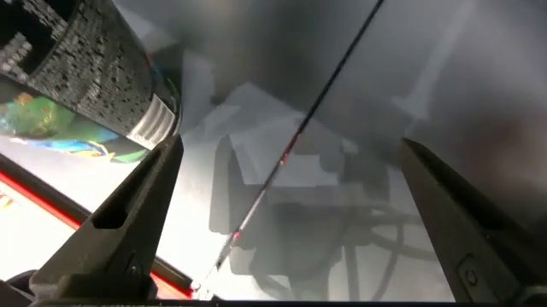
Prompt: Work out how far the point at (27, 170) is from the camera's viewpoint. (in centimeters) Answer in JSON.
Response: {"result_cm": 17.6}

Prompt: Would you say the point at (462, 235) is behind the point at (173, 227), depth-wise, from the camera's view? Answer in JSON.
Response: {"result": false}

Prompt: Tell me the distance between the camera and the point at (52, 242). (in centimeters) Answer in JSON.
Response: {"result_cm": 16.5}

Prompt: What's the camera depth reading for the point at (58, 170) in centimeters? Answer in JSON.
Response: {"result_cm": 17.6}

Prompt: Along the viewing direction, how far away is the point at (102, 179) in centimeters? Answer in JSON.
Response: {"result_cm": 17.5}

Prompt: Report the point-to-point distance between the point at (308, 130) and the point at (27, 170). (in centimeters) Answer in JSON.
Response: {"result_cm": 18.3}

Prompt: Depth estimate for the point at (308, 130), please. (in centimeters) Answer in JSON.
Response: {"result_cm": 19.0}

